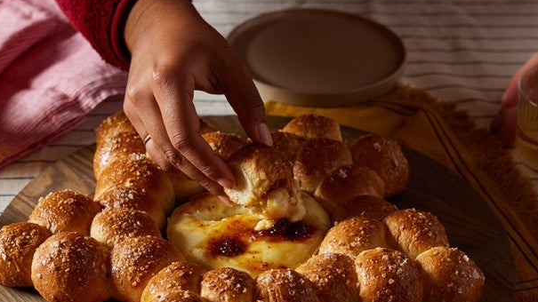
<question>Please estimate the real-world length of the melted cheese, taking its longest visible dimension. Measure in m. Tell me briefly.</question>
<answer>That's around 0.10 metres.</answer>
<question>Could you figure out which of the taupe ceramic plate at column 318, row 56 and the pull-apart bread roll at column 240, row 250 is farther away? Tell me briefly.</question>
<answer>The taupe ceramic plate, it's more distant.</answer>
<question>What length does the taupe ceramic plate at column 318, row 56 have? Measure in m. Tell me briefly.</question>
<answer>Roughly 0.14 metres at its longest.</answer>
